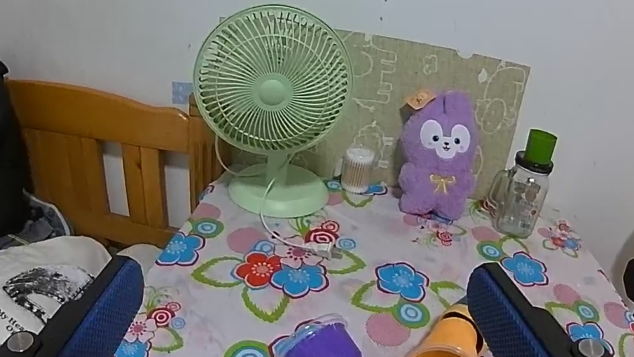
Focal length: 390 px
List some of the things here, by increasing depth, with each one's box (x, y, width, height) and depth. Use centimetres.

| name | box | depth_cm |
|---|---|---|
| green desk fan | [193, 5, 159, 213] | 49.5 |
| glass jar | [491, 151, 62, 86] | 58.8 |
| purple plush toy | [399, 91, 79, 129] | 63.6 |
| cotton swab container | [340, 146, 36, 48] | 70.0 |
| wooden bed headboard | [8, 80, 214, 168] | 76.9 |

